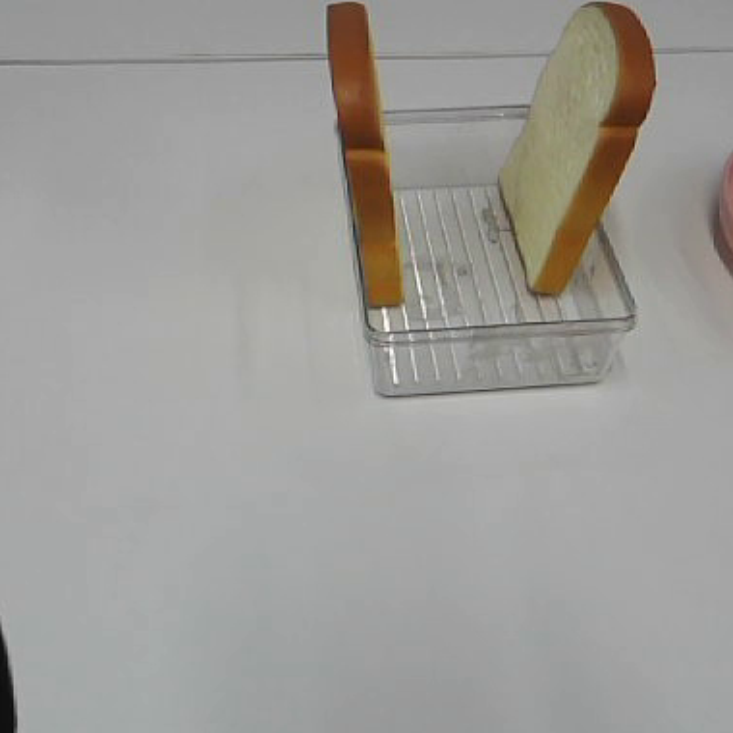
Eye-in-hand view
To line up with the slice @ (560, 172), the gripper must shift right.
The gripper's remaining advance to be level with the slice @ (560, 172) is 39.5 centimeters.
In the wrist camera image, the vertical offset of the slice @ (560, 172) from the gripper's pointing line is 1.7 centimeters up.
